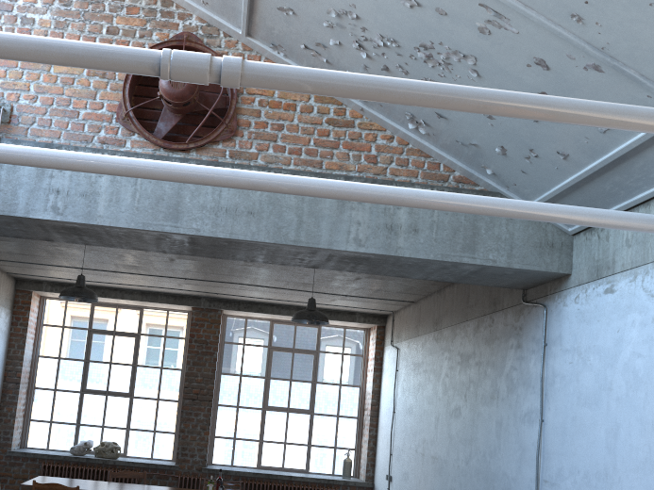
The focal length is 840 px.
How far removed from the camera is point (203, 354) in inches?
595

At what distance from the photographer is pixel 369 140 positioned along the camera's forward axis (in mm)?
7567

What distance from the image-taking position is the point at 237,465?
15598 millimetres

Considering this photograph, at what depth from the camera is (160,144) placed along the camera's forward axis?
726 centimetres

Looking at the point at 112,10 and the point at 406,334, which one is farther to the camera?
the point at 406,334

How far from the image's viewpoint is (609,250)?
6.81m

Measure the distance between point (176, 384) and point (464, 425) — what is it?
727cm

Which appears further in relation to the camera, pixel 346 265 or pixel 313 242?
pixel 346 265

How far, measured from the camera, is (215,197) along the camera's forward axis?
7183mm

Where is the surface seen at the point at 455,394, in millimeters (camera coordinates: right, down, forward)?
(1614, 1887, 10588)

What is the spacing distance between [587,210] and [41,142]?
4.77m

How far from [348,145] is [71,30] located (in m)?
2.67

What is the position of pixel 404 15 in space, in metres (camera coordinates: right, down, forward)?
(0.52, -1.55, 5.80)

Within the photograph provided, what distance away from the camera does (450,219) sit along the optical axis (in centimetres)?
742

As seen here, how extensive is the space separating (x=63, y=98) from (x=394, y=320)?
28.6ft

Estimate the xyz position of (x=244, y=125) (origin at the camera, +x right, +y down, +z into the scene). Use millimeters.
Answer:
(-730, -1057, 7445)

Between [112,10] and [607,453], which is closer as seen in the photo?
[607,453]

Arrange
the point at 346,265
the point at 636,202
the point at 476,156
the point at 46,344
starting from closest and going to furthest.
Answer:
the point at 636,202 < the point at 476,156 < the point at 346,265 < the point at 46,344

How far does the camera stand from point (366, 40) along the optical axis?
20.9 ft

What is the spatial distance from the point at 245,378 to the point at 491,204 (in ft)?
40.6

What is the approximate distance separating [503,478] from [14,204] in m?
5.44

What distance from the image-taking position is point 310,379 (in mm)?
16069

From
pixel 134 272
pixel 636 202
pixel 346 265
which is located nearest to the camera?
pixel 636 202
